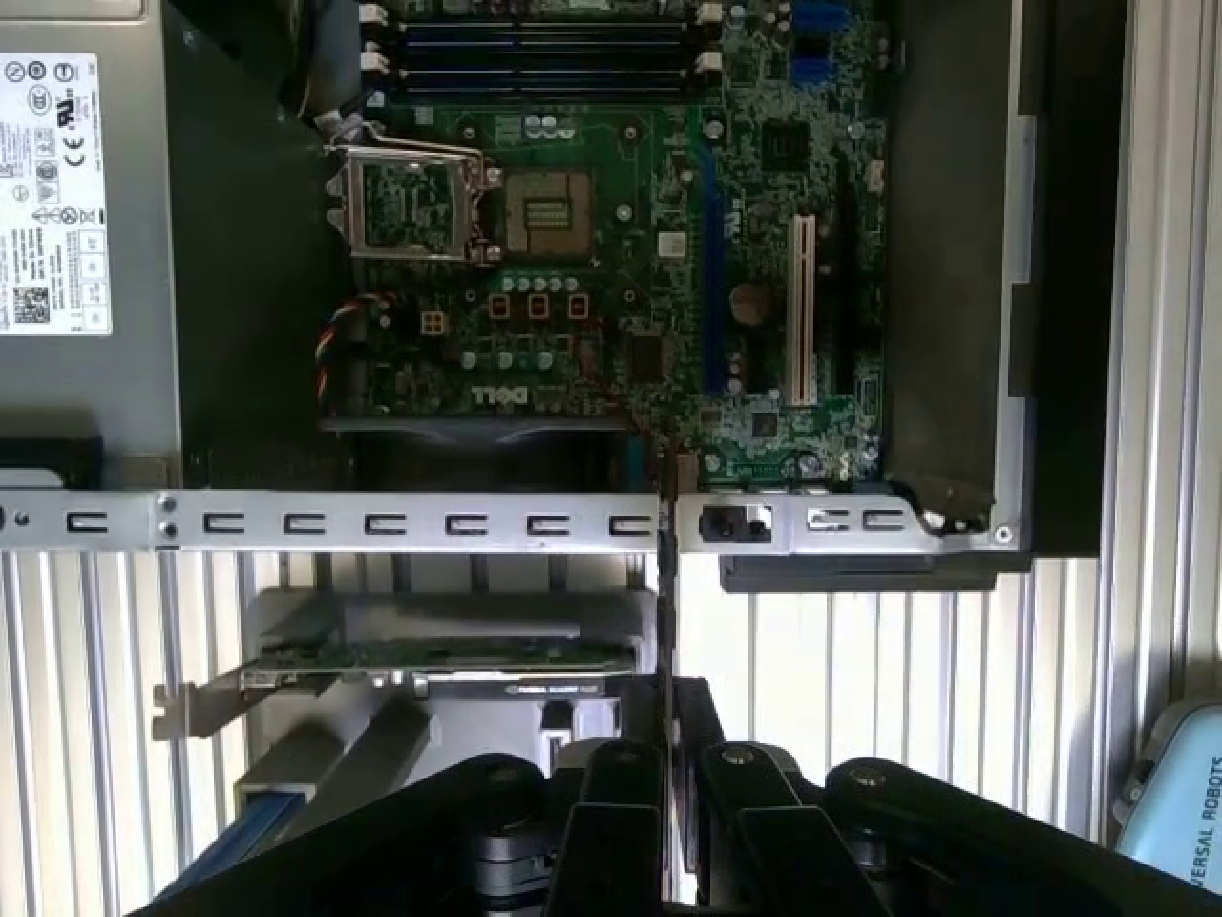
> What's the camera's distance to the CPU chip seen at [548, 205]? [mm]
352 millimetres
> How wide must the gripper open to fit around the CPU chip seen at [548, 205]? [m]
0.039 metres
